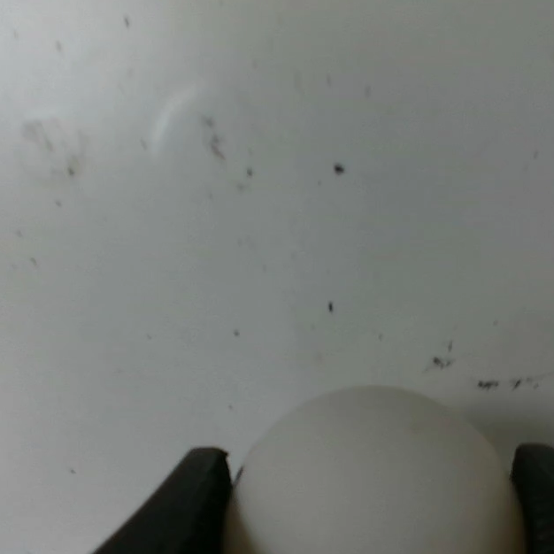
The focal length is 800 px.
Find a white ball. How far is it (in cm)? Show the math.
Location: (373, 514)
Endpoints: (232, 495), (513, 495)
Span in pixels = 513 − 232 = 281 px
Physical span ≈ 3.5 cm
Depth = focal length × physical span / span in pixels = 800 × 3.5 / 281 = 10.0 cm
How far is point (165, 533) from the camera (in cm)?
9.1
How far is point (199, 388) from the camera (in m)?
0.144
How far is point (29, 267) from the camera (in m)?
0.144
